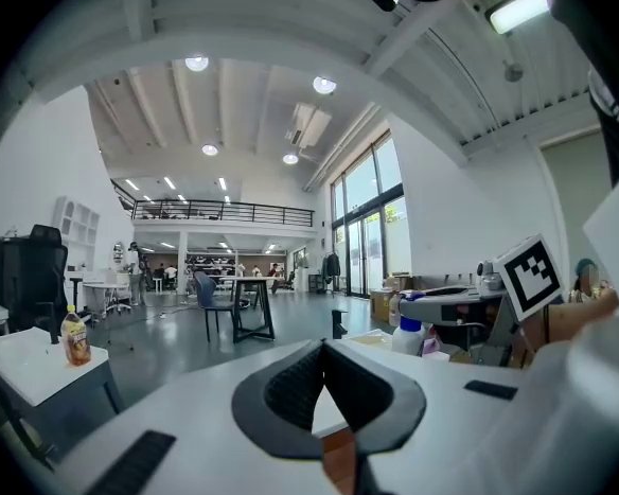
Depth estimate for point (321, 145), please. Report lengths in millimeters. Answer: about 5199 millimeters
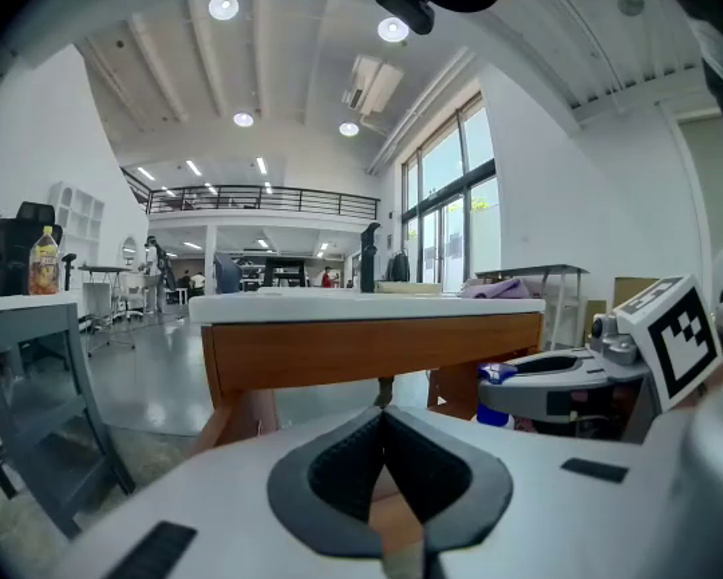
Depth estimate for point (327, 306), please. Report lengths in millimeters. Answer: about 208 millimeters
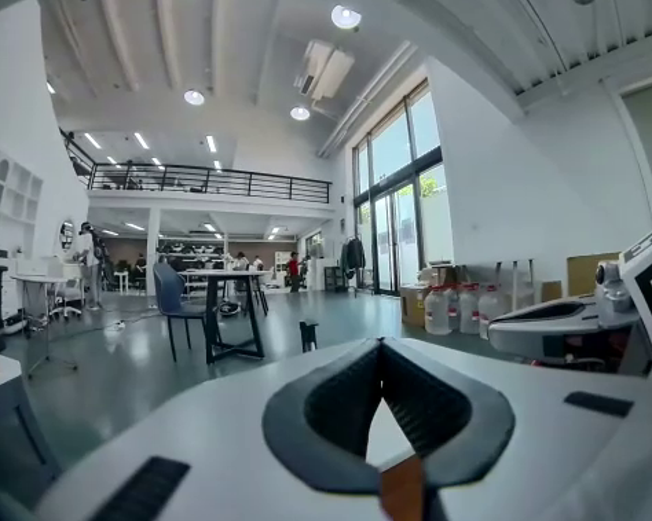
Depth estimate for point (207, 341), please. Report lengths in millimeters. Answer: about 1626 millimeters
